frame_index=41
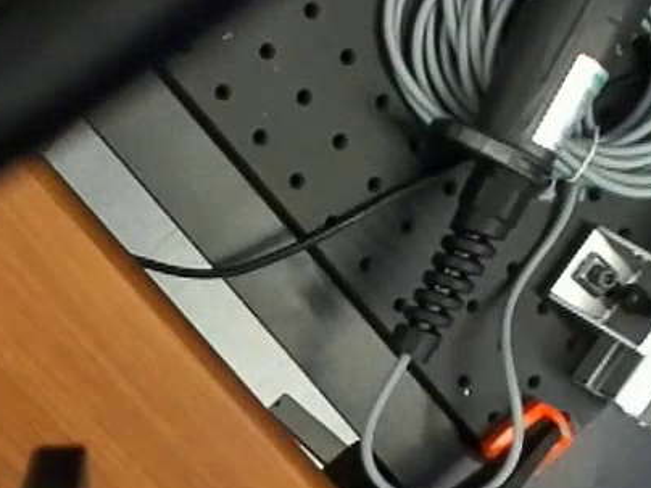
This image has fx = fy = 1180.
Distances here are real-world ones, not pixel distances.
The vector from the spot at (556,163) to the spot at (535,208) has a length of 28 mm.
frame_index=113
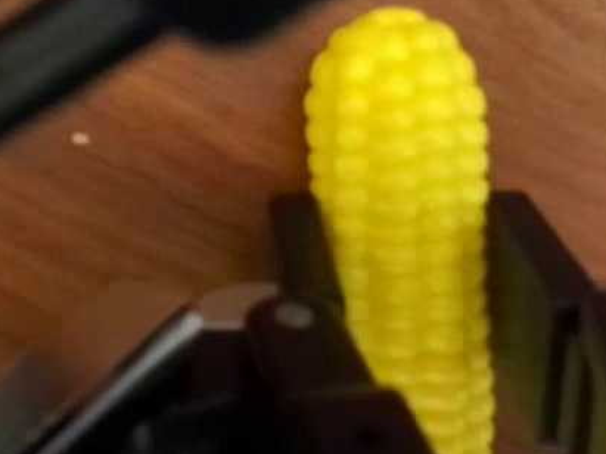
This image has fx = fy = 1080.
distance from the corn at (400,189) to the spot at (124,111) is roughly 49 mm
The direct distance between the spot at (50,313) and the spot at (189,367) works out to 72 mm.
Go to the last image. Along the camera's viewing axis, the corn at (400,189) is 164 mm out.
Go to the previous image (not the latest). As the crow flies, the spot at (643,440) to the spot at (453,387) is 113 mm.
